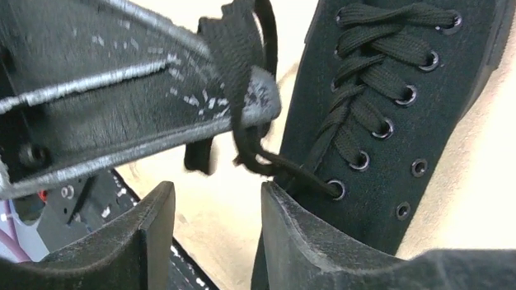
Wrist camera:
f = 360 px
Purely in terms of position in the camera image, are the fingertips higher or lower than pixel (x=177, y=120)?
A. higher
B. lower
B
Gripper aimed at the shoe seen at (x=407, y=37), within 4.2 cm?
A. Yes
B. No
B
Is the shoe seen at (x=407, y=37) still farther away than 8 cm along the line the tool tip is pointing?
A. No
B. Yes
A
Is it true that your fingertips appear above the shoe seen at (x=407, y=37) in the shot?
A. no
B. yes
A
